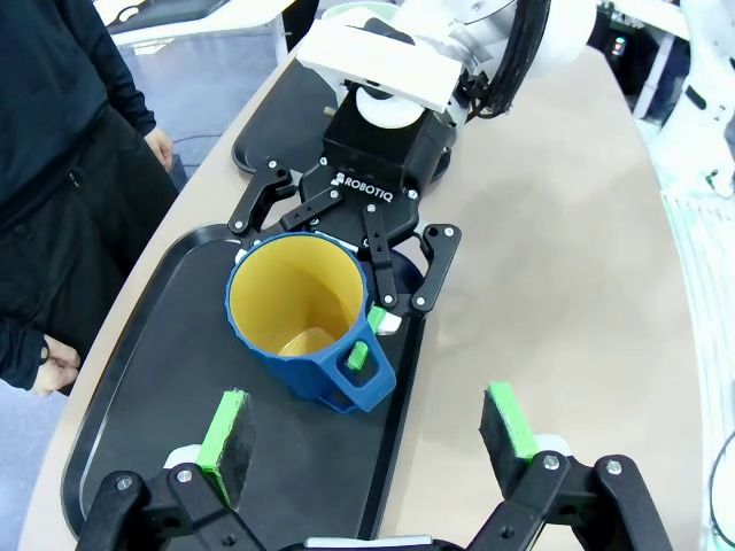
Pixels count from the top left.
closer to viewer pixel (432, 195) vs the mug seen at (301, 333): The mug seen at (301, 333).
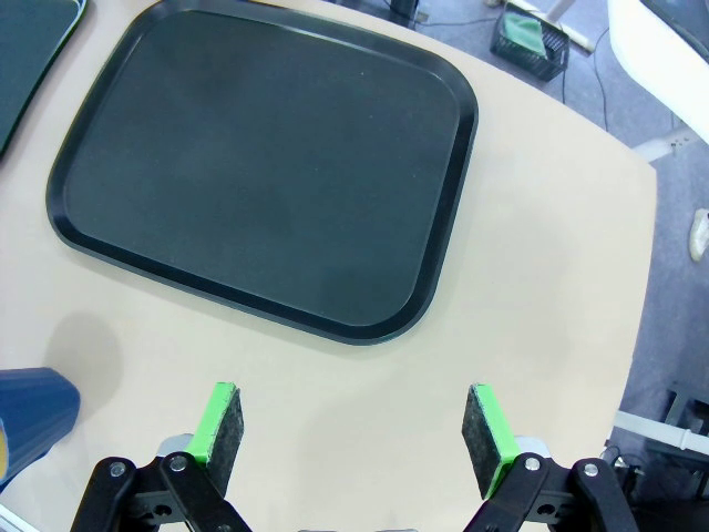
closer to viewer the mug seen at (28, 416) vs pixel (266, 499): The mug seen at (28, 416).
